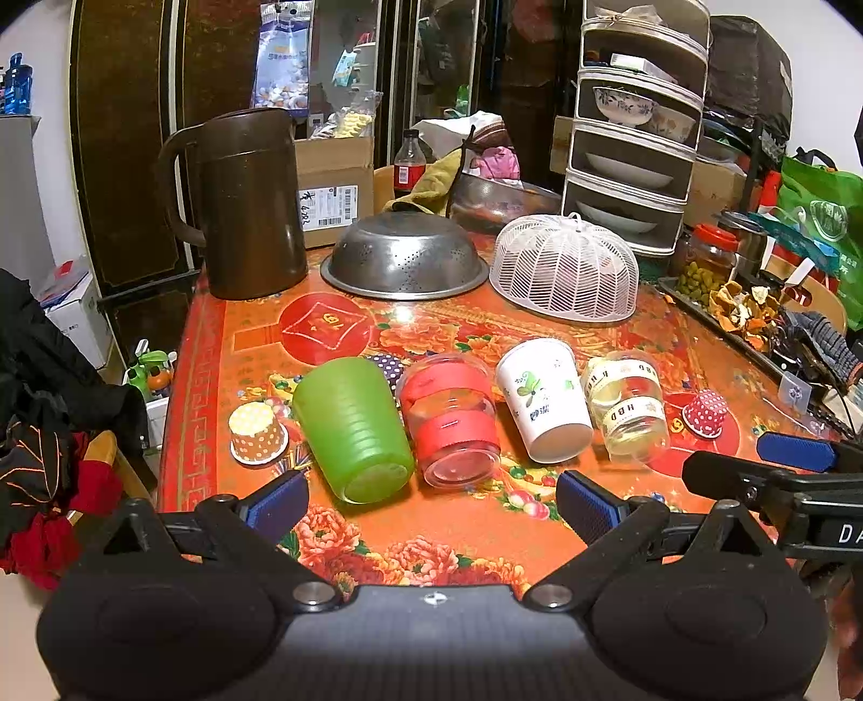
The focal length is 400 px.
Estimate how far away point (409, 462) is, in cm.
25.1
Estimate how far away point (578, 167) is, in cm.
61.0
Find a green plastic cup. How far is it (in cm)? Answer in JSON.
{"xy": [343, 405], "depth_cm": 25.2}
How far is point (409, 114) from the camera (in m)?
1.000
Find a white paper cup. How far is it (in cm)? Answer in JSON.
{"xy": [538, 376], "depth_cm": 29.6}
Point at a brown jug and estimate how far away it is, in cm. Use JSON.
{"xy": [250, 232], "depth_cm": 46.6}
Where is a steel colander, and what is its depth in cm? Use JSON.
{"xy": [405, 256], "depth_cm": 51.2}
